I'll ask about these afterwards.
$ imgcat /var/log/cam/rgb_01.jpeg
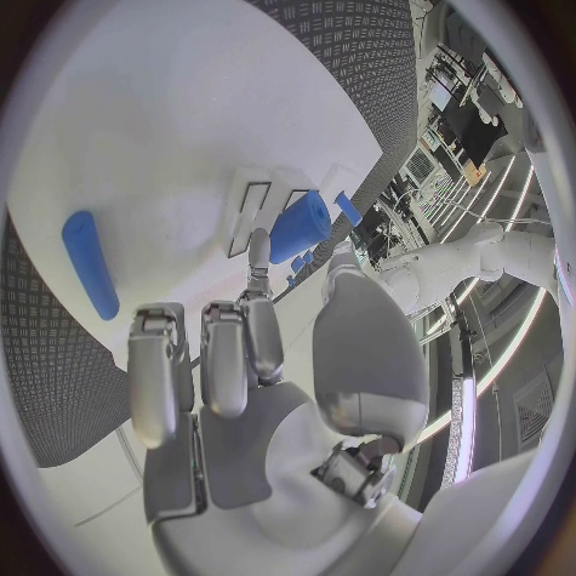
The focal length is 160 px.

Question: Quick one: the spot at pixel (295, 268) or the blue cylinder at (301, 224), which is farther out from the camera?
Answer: The spot at pixel (295, 268)

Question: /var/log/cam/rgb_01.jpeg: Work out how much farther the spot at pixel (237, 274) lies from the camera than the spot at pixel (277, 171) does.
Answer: 0.071 metres

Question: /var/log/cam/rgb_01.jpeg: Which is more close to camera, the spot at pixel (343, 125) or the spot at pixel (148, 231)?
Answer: The spot at pixel (148, 231)

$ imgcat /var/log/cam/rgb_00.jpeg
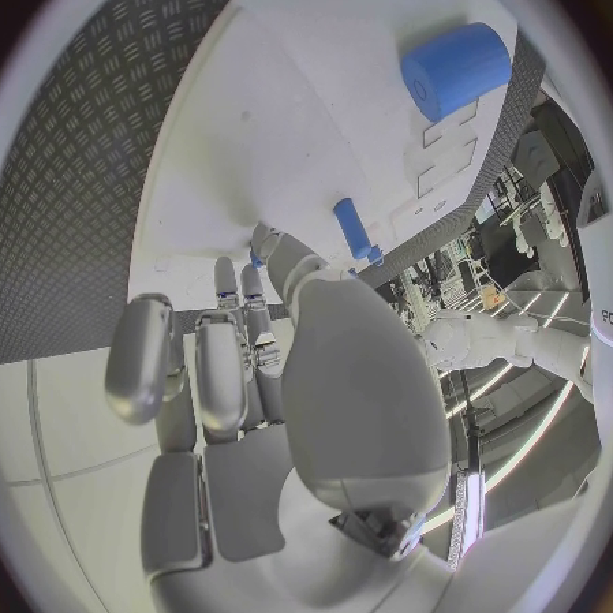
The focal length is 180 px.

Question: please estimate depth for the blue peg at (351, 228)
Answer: 0.131 metres

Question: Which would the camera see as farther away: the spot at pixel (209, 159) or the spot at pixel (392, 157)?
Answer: The spot at pixel (392, 157)

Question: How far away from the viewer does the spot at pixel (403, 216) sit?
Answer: 0.217 metres

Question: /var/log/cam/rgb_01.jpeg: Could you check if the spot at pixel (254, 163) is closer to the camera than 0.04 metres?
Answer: No

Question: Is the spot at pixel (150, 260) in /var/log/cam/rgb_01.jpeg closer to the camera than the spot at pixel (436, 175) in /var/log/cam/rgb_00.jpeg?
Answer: Yes

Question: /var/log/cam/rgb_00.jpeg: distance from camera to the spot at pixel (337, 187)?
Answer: 0.128 metres

